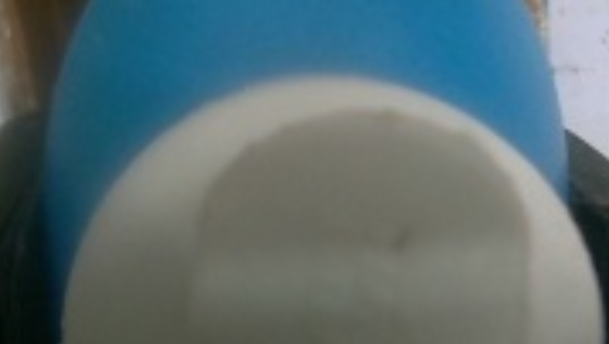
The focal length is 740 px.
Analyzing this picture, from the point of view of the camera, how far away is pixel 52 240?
0.077 metres

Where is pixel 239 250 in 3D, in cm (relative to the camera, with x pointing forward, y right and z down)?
(5.8, -0.5, 0.6)

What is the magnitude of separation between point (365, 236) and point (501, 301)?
12 millimetres

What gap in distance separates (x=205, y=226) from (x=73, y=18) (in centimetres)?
12.3

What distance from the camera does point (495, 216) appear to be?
0.060 m

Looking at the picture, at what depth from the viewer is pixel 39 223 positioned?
7.7cm

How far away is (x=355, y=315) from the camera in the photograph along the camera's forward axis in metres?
0.059

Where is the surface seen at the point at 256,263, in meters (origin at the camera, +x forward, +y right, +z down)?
(0.058, -0.004, 0.007)

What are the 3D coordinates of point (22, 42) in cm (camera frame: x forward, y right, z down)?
(13.6, -5.4, -2.5)

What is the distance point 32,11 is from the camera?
14.2cm

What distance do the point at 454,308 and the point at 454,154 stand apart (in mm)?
12

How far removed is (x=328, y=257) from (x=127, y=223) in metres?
0.016

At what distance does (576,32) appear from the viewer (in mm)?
295

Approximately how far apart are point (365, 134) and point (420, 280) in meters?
0.012

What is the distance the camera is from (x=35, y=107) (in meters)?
0.135

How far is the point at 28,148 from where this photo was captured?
3.41 inches

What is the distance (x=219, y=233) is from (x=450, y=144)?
19 millimetres

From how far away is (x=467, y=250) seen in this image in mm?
60
